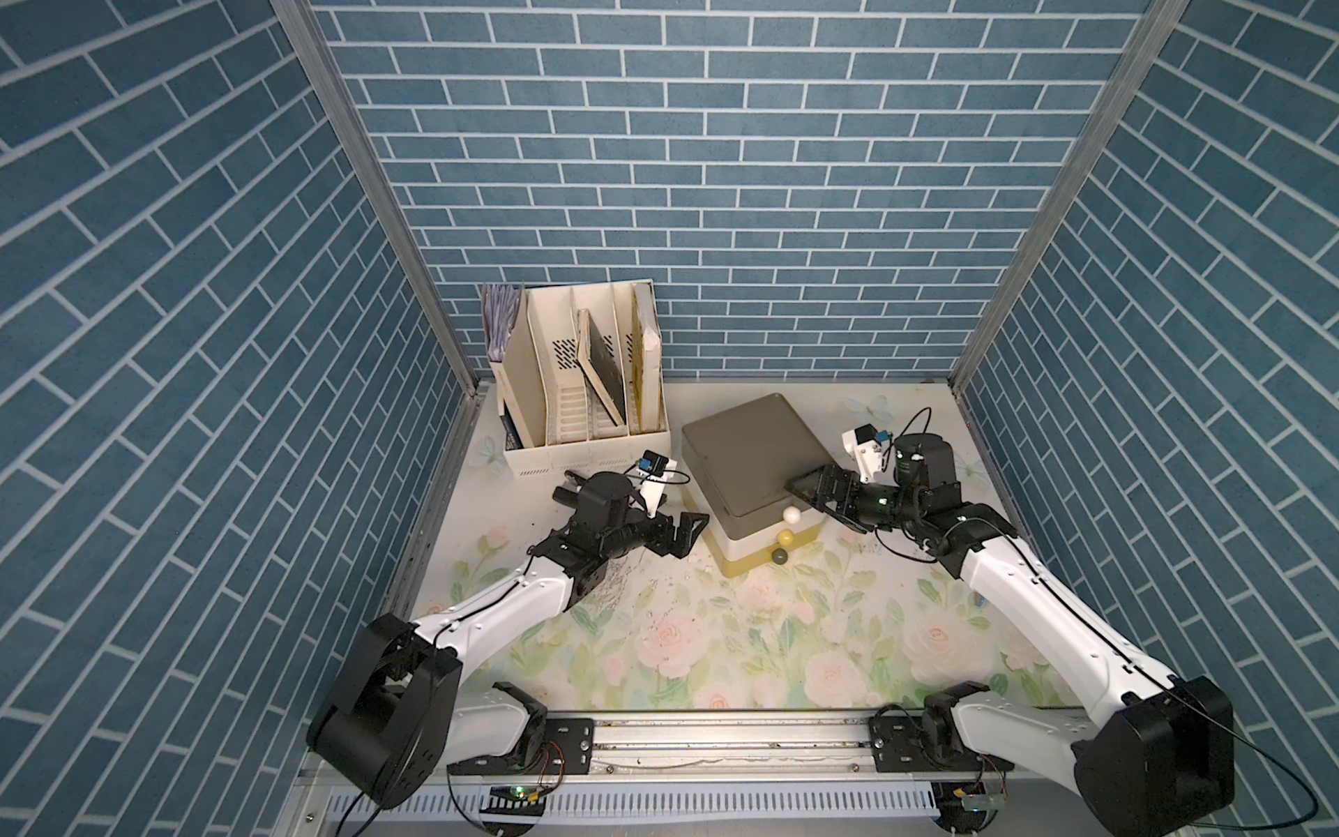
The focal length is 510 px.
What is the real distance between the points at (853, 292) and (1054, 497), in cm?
54.6
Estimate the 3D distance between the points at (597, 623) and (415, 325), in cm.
69.9
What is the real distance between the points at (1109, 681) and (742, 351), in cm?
90.1
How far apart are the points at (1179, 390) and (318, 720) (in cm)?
105.8
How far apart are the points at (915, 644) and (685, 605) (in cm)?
38.9
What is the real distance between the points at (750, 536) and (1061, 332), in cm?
67.9
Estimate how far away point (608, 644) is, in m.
0.85
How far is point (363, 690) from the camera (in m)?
0.43
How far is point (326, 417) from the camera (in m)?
0.78
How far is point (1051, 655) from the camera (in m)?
0.48
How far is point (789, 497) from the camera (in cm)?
78.1
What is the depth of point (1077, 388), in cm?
89.4
